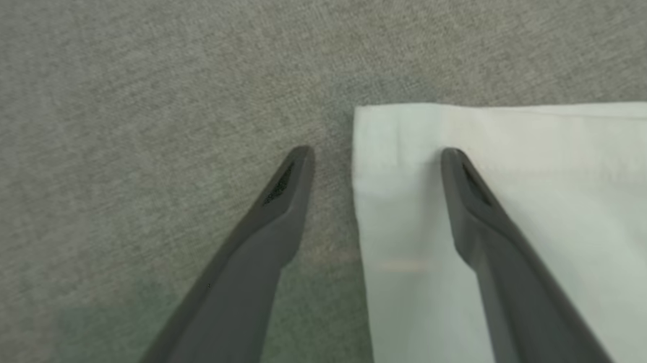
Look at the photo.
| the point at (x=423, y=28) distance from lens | 102 mm. |
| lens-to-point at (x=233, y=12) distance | 104 mm. |
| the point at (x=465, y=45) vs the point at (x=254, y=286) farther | The point at (x=465, y=45). |
